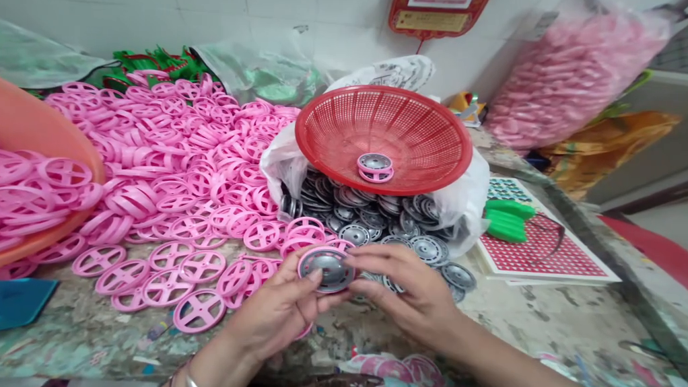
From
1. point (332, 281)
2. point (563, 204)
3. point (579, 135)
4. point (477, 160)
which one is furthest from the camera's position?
point (579, 135)

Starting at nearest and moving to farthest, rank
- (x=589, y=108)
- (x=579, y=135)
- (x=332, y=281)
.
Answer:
(x=332, y=281), (x=589, y=108), (x=579, y=135)

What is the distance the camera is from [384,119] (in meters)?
0.461

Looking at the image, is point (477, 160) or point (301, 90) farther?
point (301, 90)

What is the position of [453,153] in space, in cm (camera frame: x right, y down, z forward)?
(18.7, -9.4, 39.2)

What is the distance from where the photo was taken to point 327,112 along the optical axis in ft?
1.322

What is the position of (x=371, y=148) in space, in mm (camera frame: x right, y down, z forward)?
(54, -129, 453)

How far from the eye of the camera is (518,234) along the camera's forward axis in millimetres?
437

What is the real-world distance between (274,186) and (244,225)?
0.342ft

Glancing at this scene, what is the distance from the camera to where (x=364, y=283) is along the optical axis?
0.187 m

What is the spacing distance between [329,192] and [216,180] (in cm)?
22.7

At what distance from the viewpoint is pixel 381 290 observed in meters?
0.189

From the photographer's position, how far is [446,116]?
403mm

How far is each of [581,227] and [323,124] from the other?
643 mm

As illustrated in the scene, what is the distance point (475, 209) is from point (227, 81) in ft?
2.609

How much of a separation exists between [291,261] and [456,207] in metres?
0.286

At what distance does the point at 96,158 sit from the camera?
0.332 m

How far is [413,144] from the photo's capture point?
0.458 meters

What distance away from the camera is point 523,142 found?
3.222ft

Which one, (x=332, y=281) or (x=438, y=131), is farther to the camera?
(x=438, y=131)

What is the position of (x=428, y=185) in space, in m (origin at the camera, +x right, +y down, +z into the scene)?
(0.121, -0.016, 0.326)

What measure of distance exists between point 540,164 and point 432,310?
1.443 m

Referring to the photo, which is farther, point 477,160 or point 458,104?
point 458,104
